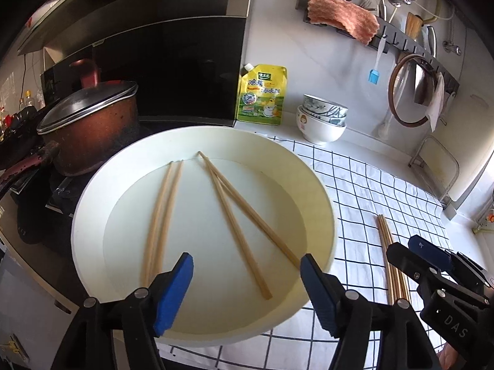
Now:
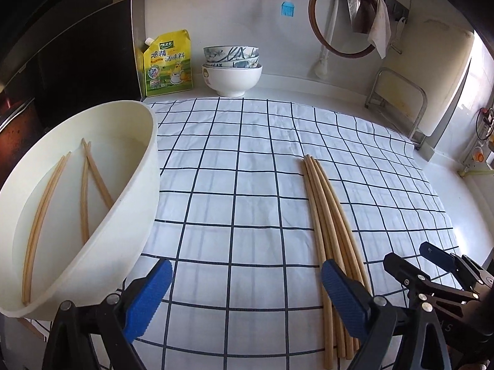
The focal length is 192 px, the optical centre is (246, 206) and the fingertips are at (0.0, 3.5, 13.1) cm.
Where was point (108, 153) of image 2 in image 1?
[240, 178]
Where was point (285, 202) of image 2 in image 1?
[371, 247]
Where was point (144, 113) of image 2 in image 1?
[284, 155]
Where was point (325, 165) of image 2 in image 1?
[389, 222]
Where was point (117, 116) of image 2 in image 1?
[248, 146]
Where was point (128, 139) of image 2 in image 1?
[255, 169]
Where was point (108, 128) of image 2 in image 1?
[234, 152]
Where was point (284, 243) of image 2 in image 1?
[372, 274]
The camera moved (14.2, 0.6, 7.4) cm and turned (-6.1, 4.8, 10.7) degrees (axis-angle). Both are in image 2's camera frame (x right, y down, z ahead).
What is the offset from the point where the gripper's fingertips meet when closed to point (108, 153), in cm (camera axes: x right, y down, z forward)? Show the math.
Match in image 1: (240, 178)
Lens distortion: too large to triangulate
Depth by eye ≈ 20.2 cm
Right of the camera ≈ -18.6 cm
Down from the camera ≈ -7.3 cm
Offset = (right, down, depth) - fingertips = (-18.6, -7.3, 20.2) - (0.0, 3.5, 13.1) = (-18.6, -10.8, 7.1) cm
Would closing now pinch that exact spot? no
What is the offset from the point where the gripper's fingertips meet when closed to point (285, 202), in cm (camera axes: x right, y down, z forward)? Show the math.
Match in image 1: (371, 247)
Lens distortion: too large to triangulate
Depth by eye ≈ 20.2 cm
Right of the camera = (x - centre x) · depth / focal length = (285 - 246) · 20.2 / 192 = 4.1 cm
Down from the camera = (y - centre y) · depth / focal length = (202 - 206) · 20.2 / 192 = -0.4 cm
Offset = (right, down, depth) - fingertips = (4.1, -0.4, 20.2) - (0.0, 3.5, 13.1) = (4.1, -3.9, 7.1) cm
Would closing now pinch that exact spot? no
